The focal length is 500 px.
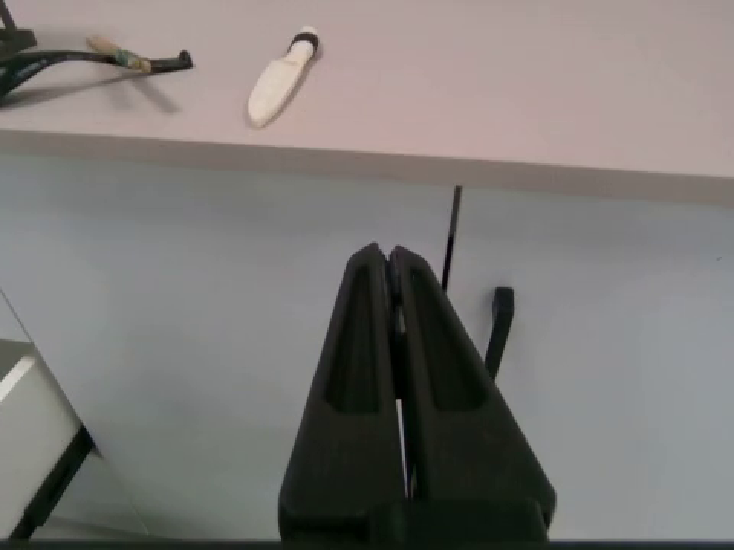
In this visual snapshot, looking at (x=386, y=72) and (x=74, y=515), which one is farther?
(x=74, y=515)

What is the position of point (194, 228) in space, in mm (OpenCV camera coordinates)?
(-126, -34, 360)

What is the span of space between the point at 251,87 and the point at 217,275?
14.3 centimetres

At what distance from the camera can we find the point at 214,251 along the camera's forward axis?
372 mm

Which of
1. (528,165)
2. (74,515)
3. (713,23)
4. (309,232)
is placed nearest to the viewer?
(528,165)

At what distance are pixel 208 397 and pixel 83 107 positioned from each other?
0.295 m

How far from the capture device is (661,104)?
339 mm

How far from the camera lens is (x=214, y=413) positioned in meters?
0.518

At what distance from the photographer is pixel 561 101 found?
1.109 feet

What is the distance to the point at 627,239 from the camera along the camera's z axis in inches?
12.83

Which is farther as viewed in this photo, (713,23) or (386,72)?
(713,23)

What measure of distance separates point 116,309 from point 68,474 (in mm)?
291

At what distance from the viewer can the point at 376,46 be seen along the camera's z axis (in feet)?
1.446

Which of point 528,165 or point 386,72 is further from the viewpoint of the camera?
point 386,72

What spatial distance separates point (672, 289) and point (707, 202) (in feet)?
0.248

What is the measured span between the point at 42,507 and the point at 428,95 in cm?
59.5

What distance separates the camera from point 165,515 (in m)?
0.715

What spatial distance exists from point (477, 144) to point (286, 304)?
7.73 inches

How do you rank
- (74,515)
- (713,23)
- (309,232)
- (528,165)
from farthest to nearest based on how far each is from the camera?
(74,515) > (713,23) > (309,232) > (528,165)

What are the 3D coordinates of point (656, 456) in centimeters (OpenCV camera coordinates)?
(26.6, 16.7, 46.5)

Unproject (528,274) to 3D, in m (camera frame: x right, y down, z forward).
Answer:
(0.112, 0.000, 0.353)

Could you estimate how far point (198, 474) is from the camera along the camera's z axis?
24.18 inches

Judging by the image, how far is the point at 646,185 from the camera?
290 mm
